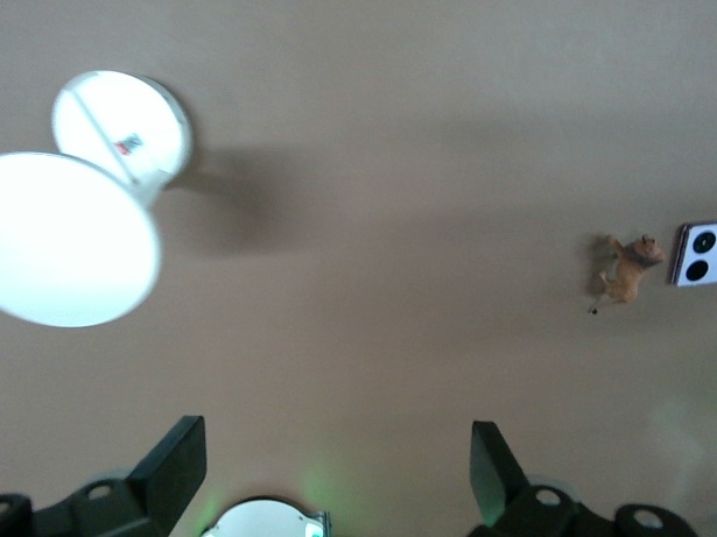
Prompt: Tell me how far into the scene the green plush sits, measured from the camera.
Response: No green plush in this image.

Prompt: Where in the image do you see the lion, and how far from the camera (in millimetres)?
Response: (628, 265), 547 mm

